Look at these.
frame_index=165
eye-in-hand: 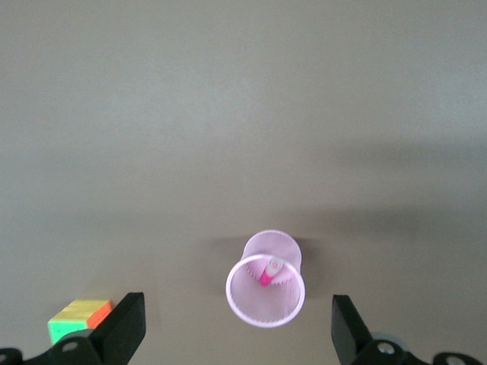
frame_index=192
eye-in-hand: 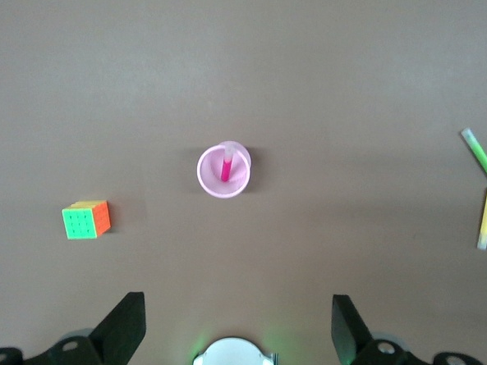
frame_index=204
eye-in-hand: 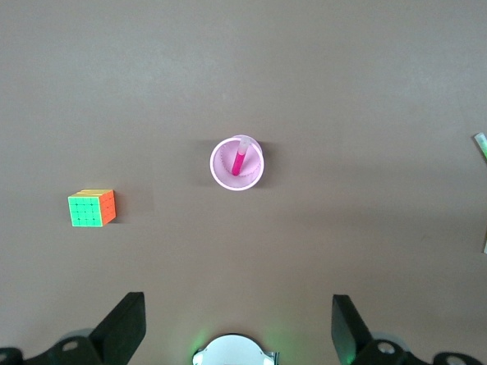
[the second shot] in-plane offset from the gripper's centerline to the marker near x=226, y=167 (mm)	51 left, then 73 up
